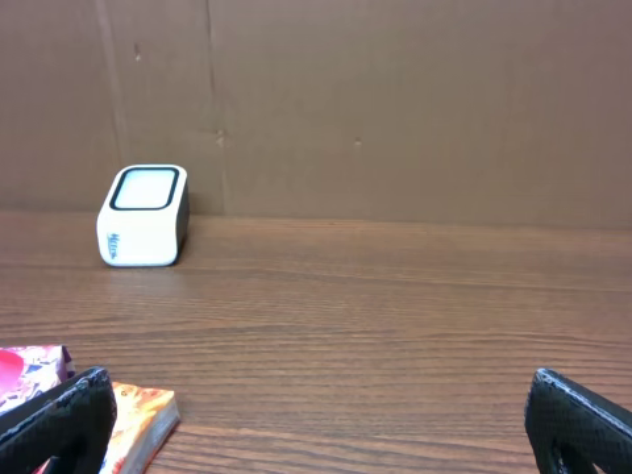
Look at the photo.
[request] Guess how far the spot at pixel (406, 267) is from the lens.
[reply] The spot at pixel (406, 267) sits about 51.5 cm away.
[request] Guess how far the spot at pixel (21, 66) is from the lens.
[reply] The spot at pixel (21, 66) sits about 57.6 cm away.
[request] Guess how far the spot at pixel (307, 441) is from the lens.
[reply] The spot at pixel (307, 441) sits about 29.7 cm away.
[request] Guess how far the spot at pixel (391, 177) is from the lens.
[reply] The spot at pixel (391, 177) sits about 61.0 cm away.
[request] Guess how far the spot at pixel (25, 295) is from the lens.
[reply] The spot at pixel (25, 295) sits about 45.1 cm away.
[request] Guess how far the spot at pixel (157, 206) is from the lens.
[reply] The spot at pixel (157, 206) sits about 50.3 cm away.
